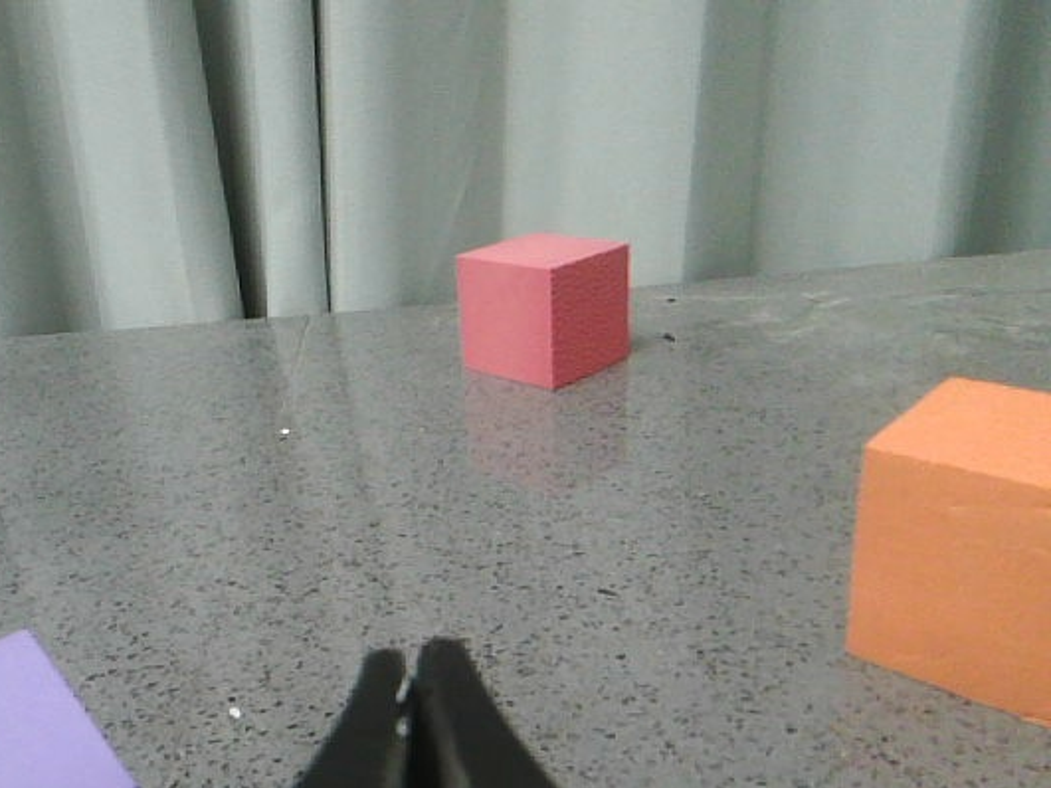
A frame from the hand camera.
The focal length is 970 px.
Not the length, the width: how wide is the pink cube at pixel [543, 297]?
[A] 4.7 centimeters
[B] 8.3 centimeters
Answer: B
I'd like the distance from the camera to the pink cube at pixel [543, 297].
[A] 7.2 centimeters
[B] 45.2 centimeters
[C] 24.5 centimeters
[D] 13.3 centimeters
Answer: B
